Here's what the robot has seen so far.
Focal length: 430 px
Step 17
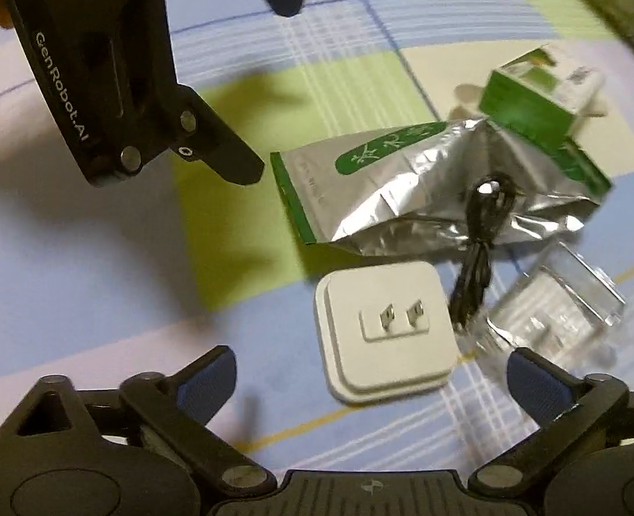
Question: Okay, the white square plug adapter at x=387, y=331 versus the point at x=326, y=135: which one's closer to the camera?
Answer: white square plug adapter at x=387, y=331

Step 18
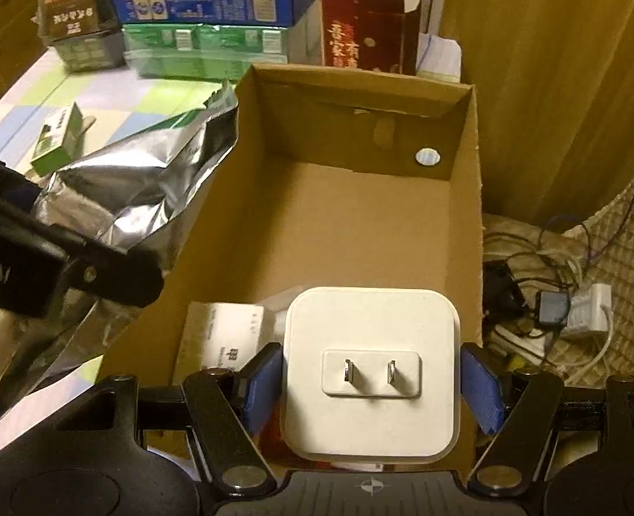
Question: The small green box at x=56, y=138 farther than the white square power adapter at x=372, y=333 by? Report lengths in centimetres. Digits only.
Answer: 35.5

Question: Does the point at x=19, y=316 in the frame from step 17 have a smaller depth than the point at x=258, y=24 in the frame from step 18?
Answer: Yep.

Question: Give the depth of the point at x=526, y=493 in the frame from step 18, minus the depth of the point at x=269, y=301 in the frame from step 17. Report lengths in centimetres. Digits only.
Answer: -16.4

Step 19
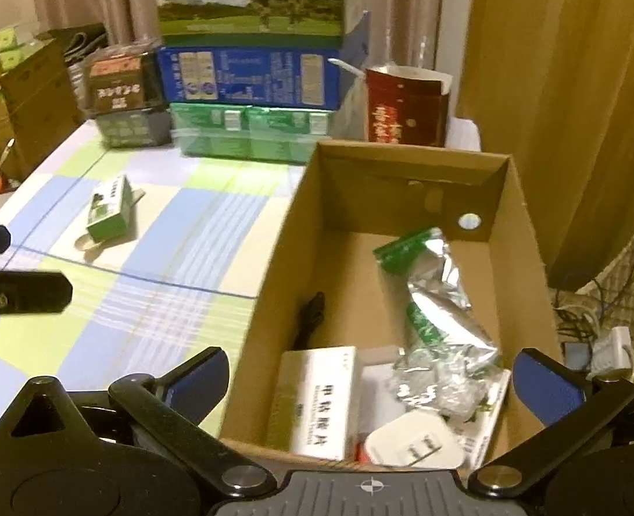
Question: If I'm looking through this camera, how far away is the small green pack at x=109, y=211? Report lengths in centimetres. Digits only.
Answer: 53.5

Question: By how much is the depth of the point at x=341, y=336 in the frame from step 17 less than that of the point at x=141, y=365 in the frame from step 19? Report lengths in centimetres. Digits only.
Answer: 24.4

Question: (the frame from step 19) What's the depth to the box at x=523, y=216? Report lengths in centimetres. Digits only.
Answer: 36.3

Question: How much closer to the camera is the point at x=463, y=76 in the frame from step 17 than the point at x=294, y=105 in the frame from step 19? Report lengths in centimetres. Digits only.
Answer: 30.1

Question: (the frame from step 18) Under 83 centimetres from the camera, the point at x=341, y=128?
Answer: Yep.

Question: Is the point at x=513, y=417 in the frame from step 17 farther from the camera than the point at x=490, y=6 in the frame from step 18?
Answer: Nope.

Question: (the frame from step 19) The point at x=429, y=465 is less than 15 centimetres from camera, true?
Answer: Nope.

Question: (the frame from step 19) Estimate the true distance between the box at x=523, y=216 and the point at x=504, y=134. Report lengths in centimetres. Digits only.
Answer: 45.1

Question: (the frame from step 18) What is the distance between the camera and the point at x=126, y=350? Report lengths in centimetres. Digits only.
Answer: 25.7

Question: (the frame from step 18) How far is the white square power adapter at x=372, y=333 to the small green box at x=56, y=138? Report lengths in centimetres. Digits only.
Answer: 53.5

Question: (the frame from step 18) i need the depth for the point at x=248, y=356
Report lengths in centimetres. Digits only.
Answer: 30.8

